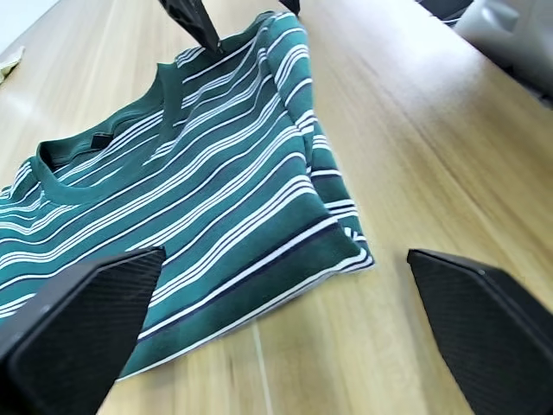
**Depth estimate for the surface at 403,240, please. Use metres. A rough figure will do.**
0.11 m

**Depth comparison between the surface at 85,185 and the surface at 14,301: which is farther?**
the surface at 85,185

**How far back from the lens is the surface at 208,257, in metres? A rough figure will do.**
0.13 m

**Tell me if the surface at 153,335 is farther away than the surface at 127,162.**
no

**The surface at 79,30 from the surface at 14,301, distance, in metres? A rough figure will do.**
0.50 m

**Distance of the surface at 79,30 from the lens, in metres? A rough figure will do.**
0.45 m

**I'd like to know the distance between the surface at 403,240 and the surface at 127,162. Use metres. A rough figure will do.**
0.20 m

